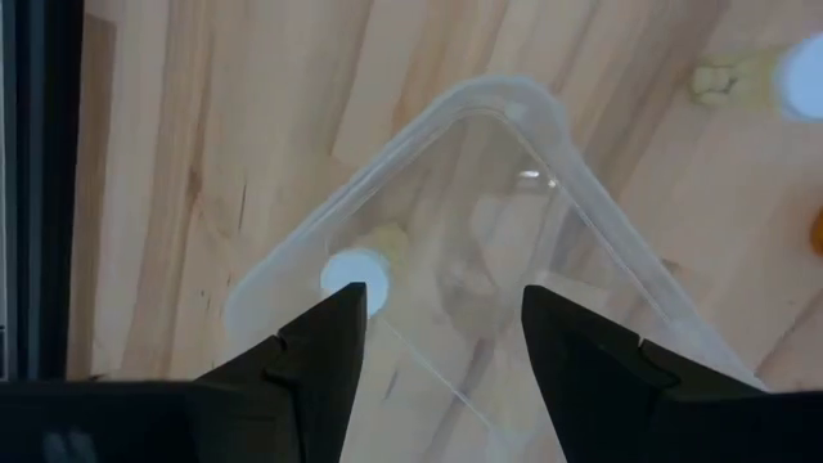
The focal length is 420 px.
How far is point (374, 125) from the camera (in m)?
0.20
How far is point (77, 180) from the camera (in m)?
0.22
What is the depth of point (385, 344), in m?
0.24
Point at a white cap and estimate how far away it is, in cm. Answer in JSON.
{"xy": [358, 264], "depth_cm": 15.3}
